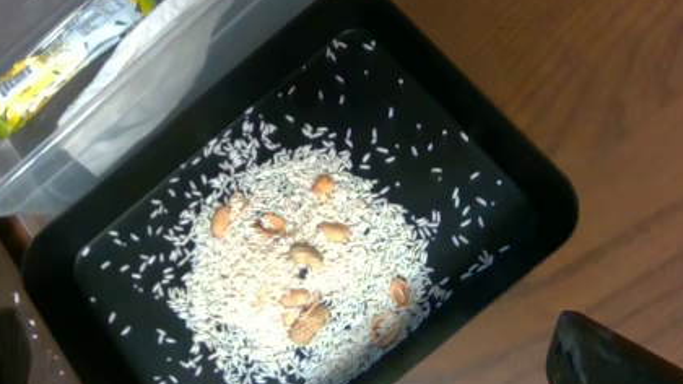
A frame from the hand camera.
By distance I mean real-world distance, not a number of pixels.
The distance of pixel [435, 186] from pixel [272, 98] is about 11.5 cm.
The z-distance from the camera to pixel [435, 186] is 32.1 cm.
The z-distance from the camera to pixel [404, 228] is 31.8 cm.
Pixel [272, 98] has a depth from the camera of 33.6 cm.
distance from pixel [537, 202] to pixel [404, 228] is roughly 7.5 cm
The camera depth at pixel [389, 238] is 31.8 cm.
